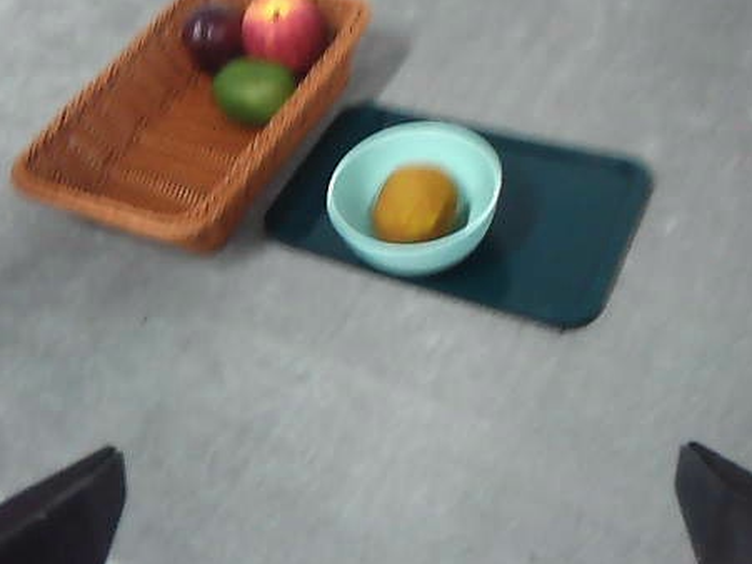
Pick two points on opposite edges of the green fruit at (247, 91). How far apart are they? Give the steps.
True span: about 5.6 cm
Opposite edges: (227, 114), (273, 63)
Span in the image = sqrt((273 - 227)^2 + (114 - 63)^2) = 69 px
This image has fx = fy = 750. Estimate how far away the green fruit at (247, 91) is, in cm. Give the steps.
Distance = focal length * true span / span in the image = 750 * 5.6 / 69 = 60.9 cm
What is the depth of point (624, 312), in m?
0.499
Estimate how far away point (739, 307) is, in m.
0.488
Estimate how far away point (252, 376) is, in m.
0.513
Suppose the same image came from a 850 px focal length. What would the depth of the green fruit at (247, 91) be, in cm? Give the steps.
Distance = focal length * true span / span in the image = 850 * 5.6 / 69 = 69.0 cm
